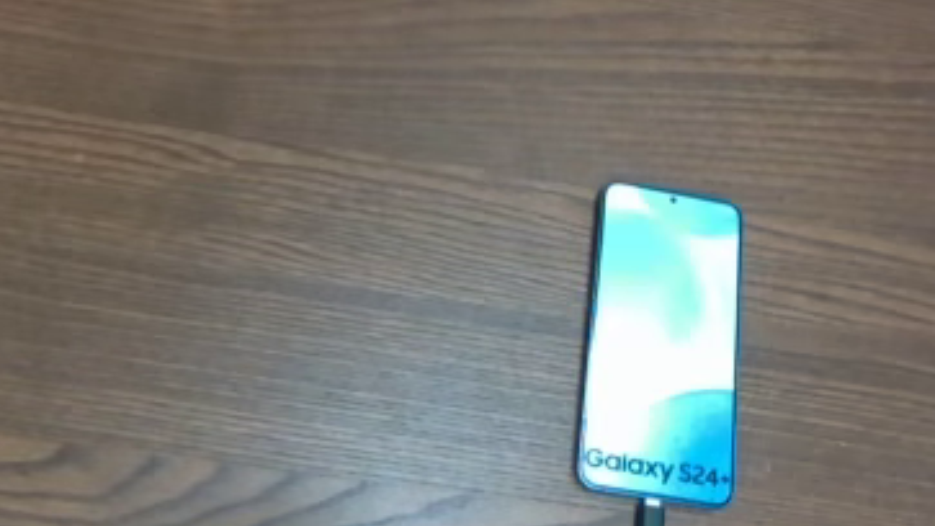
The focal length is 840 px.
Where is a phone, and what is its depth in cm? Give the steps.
Position in the image: (663, 339)
Endpoints: (654, 497), (679, 194)
Size in the image = √((679 - 654)² + (497 - 194)²) = 304 px
True size ≈ 15.6 cm
Distance from the camera = focal length · true size / size in the image = 840 · 15.6 / 304 = 43.1 cm
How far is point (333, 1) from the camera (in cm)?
45.3
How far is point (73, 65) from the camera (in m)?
0.424
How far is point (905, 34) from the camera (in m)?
0.494
